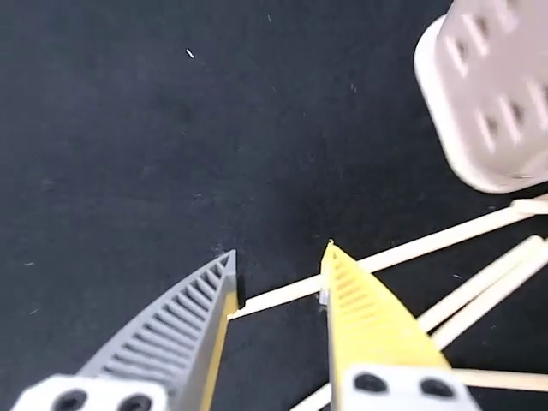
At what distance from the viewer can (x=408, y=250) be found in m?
0.146

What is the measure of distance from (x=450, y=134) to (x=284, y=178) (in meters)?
0.064

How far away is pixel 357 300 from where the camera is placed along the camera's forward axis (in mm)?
99

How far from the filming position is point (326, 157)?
0.497 ft

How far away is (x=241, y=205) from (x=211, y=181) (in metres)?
0.016

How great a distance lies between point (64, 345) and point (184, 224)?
0.071 metres

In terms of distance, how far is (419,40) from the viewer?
0.150m

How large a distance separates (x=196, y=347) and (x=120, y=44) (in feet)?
0.447

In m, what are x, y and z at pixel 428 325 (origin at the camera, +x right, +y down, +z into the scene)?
(0.061, 0.046, 0.145)

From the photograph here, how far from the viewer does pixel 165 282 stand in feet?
0.516

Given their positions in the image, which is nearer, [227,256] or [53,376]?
[227,256]

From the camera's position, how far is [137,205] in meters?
0.160

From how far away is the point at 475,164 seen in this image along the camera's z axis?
144 millimetres

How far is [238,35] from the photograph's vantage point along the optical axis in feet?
0.520

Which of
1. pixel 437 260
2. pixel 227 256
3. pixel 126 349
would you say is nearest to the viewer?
pixel 126 349

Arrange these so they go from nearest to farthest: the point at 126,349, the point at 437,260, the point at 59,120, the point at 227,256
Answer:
the point at 126,349 → the point at 227,256 → the point at 437,260 → the point at 59,120

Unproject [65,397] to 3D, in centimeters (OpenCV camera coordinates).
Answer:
(-3.5, 3.5, 6.9)

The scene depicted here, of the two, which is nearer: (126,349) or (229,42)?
(126,349)

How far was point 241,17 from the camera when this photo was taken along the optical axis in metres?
0.159

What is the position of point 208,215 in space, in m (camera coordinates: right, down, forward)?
(-0.023, 0.006, 0.156)

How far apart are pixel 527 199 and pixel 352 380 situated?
112mm

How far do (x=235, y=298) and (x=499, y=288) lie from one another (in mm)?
99
